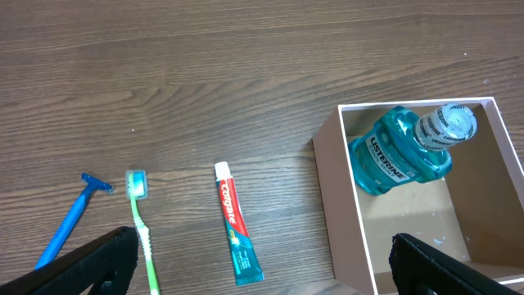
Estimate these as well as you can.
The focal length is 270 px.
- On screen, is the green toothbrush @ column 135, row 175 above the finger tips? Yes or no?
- Yes
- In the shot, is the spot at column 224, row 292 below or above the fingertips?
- Below
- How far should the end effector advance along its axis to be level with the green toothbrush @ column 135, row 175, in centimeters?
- 20.5 centimeters
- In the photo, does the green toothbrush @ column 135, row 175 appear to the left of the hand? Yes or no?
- Yes
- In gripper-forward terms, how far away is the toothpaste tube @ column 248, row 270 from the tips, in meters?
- 0.140 meters
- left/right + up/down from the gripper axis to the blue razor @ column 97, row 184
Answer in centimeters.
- Left by 20.1 centimeters; down by 10.8 centimeters
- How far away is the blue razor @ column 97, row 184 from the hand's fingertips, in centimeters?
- 30.1 centimeters
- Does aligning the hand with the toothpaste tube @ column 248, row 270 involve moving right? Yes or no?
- No
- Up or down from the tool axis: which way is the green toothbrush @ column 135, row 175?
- Down
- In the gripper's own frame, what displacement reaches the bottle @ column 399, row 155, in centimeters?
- Right by 12.8 centimeters; down by 4.3 centimeters; forward by 15.0 centimeters
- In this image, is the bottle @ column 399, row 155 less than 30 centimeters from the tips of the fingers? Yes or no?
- Yes
